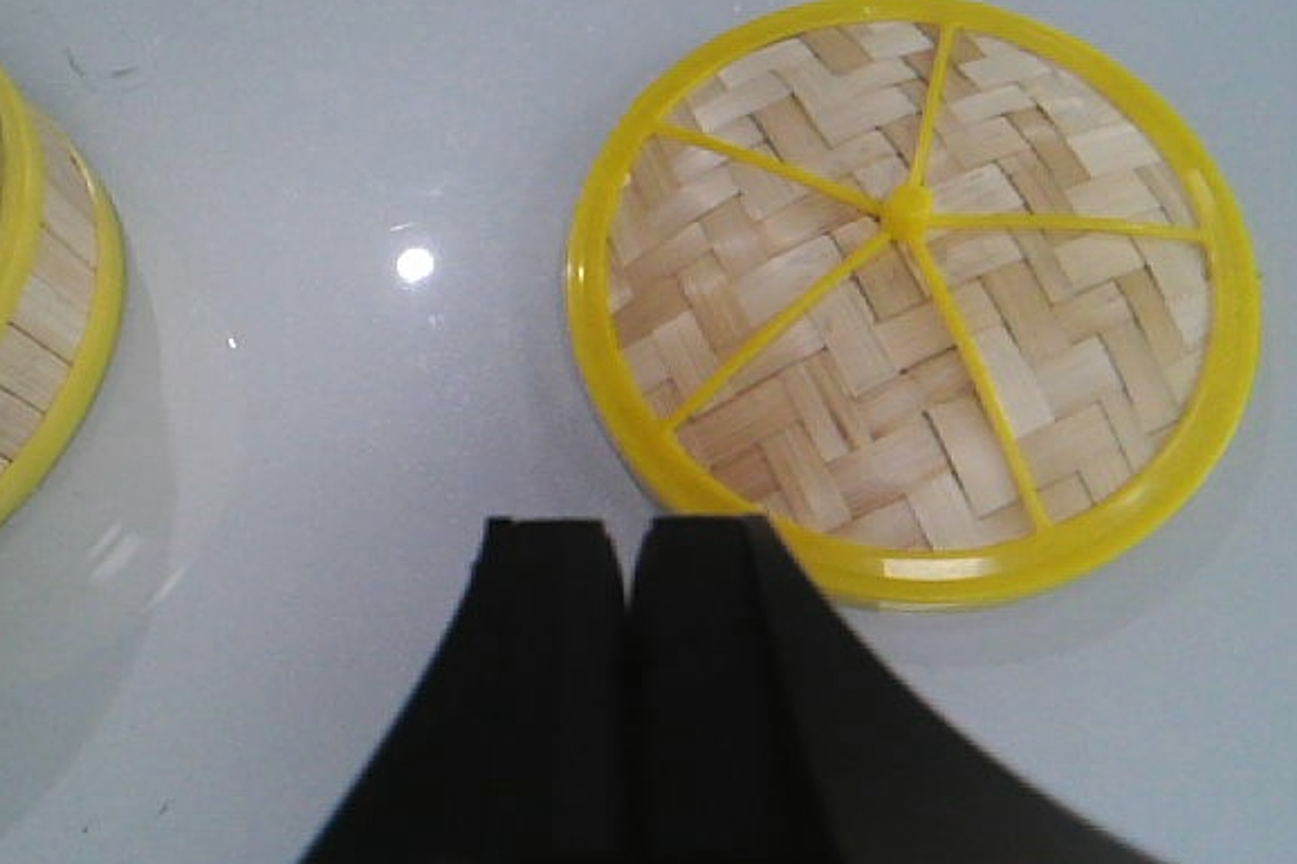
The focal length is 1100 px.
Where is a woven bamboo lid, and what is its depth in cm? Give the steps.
Pixel: (916, 301)
Edges: (613, 137), (1220, 453)
Apparent size = √((1220 - 613)² + (453 - 137)²) = 684 px
Real size ≈ 21.9 cm
Distance from the camera = focal length · real size / apparent size = 1100 · 21.9 / 684 = 35.2 cm
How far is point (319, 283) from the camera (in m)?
0.41
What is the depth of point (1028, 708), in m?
0.32
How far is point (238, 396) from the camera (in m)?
0.39
